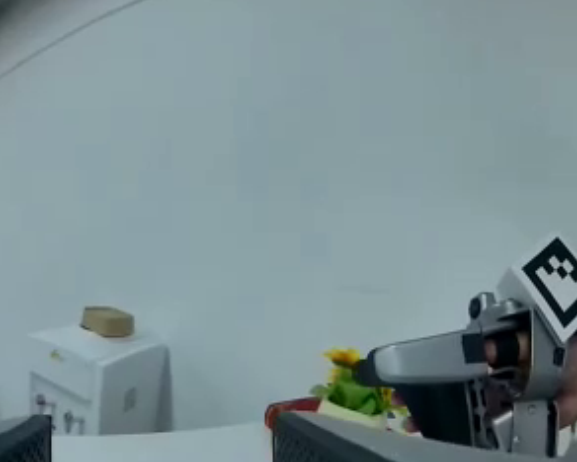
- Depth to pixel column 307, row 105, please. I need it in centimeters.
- Pixel column 307, row 105 sits about 85.1 cm away.
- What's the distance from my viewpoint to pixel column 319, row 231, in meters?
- 0.804 m or so.
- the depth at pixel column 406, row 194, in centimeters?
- Pixel column 406, row 194 sits about 78.1 cm away.
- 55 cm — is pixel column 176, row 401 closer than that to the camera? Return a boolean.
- false
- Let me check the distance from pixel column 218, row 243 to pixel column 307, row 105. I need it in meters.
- I get 0.464 m.
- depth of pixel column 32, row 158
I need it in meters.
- About 1.053 m.
